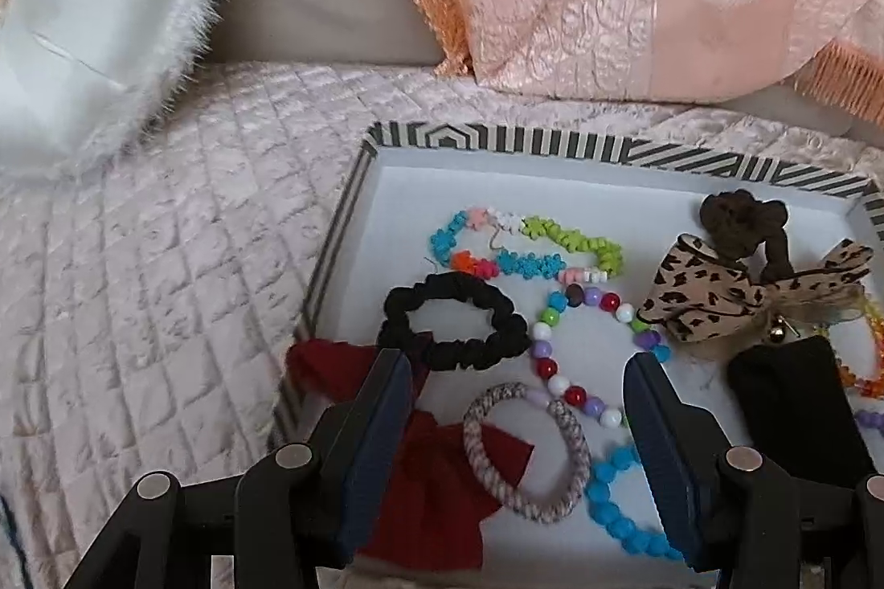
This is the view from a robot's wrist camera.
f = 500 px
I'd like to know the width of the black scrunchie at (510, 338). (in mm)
Close to 64 mm.
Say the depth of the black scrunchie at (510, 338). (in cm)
That's 21.9 cm.
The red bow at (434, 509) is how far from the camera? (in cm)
The depth is 15.8 cm.
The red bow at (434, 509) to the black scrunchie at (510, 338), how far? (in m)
They're about 0.085 m apart.
